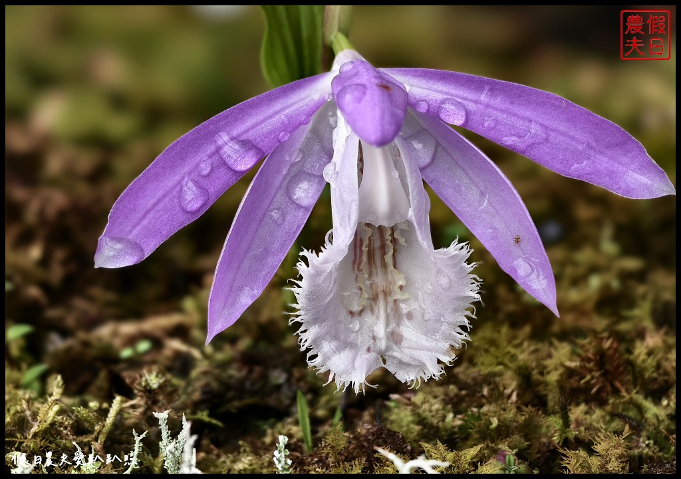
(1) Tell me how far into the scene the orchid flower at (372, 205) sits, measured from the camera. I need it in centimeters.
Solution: Roughly 11.9 centimeters
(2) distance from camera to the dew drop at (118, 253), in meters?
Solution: Roughly 0.115 meters
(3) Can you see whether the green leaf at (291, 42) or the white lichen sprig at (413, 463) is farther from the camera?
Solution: The green leaf
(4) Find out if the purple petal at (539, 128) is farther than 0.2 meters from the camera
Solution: No
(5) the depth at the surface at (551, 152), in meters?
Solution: Roughly 0.120 meters
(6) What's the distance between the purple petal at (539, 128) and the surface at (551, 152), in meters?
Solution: Roughly 0.003 meters
